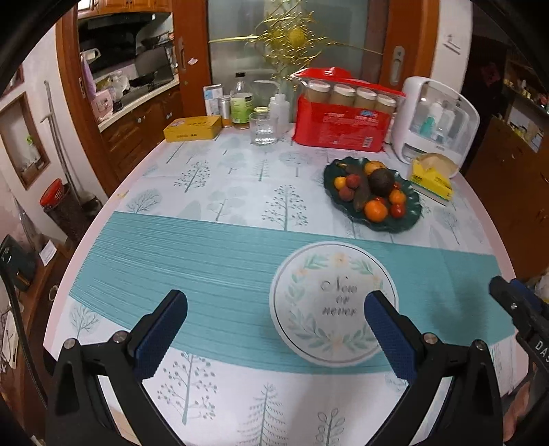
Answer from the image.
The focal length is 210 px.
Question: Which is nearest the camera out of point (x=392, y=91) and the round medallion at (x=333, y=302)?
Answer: The round medallion at (x=333, y=302)

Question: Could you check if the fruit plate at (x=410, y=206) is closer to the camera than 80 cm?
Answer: Yes

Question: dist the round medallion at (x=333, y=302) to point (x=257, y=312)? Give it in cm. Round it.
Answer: 11 cm

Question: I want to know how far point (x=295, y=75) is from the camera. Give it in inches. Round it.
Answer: 16 in

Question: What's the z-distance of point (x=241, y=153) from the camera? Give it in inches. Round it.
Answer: 21 in

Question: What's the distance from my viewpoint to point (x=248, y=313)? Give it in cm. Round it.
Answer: 28 cm

